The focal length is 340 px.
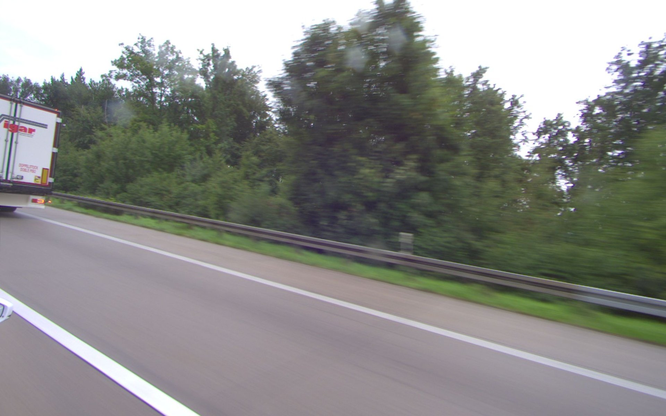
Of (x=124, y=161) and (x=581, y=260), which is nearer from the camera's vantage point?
(x=581, y=260)

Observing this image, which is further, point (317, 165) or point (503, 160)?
point (503, 160)

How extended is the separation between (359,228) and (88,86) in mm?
11086

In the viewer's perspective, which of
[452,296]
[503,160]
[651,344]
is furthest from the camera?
[503,160]

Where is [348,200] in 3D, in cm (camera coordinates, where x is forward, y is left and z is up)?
(1339, -53, 62)

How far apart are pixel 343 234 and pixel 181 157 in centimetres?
1920

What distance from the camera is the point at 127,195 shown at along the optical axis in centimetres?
2330

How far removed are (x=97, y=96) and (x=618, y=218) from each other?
1830 centimetres

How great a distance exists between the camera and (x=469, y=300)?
790cm

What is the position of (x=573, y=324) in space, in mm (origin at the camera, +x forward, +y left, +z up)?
(6888, -4816, -2076)

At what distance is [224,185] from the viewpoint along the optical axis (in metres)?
20.0

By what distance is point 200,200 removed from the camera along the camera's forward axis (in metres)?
20.1

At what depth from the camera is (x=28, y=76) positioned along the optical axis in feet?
36.2

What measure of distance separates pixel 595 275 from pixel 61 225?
56.9ft

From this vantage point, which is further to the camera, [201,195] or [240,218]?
[201,195]

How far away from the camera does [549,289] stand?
754 centimetres

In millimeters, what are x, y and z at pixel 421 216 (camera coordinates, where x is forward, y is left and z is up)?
(13122, -3357, 42)

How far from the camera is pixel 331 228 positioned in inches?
543

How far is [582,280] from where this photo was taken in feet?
32.8

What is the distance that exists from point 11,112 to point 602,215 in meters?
19.1

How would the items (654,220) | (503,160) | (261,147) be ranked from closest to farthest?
(654,220), (503,160), (261,147)

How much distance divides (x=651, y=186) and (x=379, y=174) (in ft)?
27.4

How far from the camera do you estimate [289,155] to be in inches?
684
